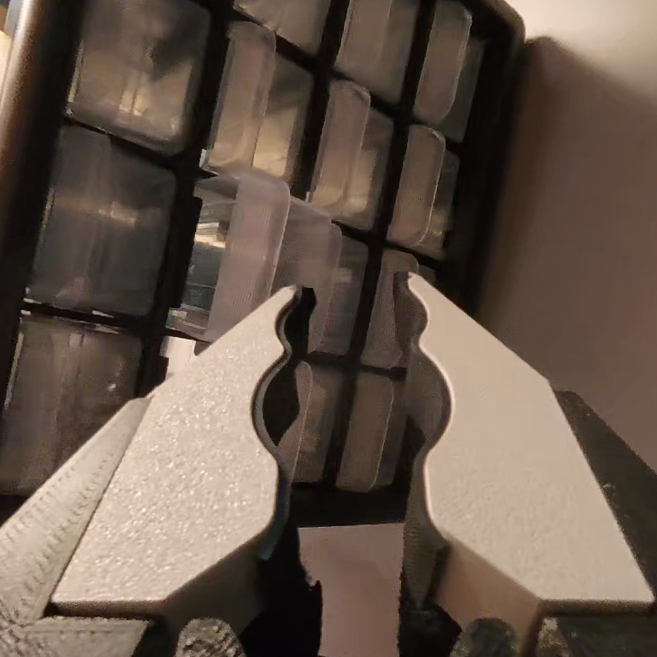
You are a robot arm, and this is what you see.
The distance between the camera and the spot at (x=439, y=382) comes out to 97 mm.
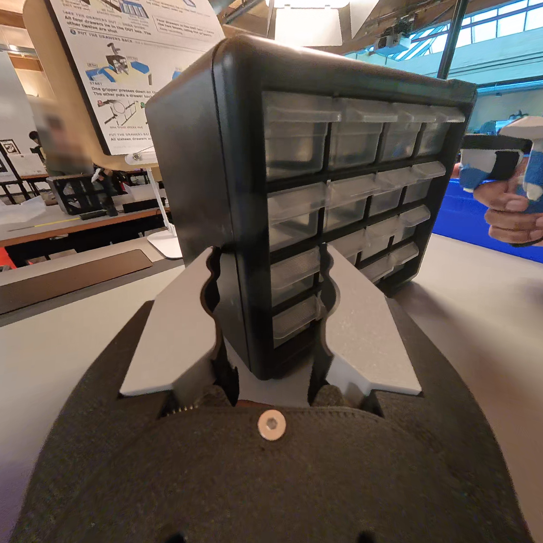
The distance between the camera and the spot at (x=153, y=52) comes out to 398 mm.
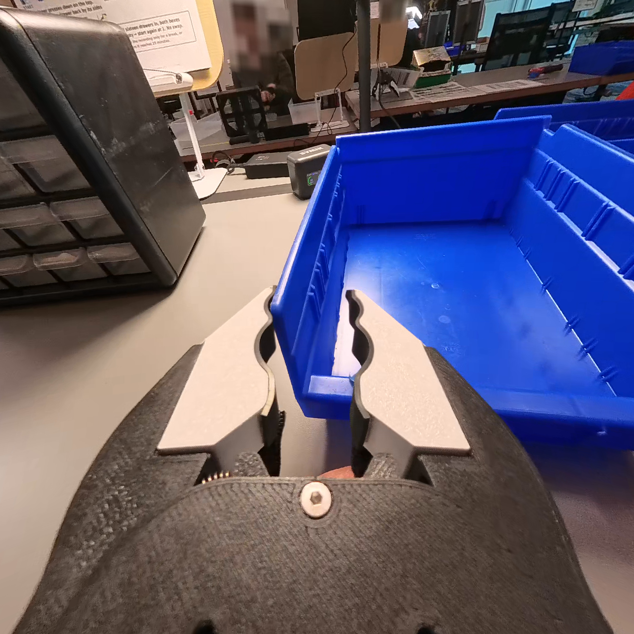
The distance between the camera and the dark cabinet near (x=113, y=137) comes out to 231 mm.
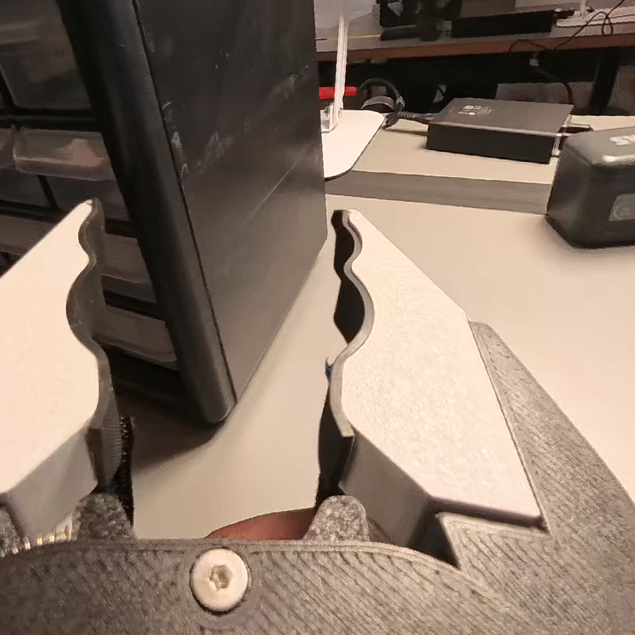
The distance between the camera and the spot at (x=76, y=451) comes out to 66 mm.
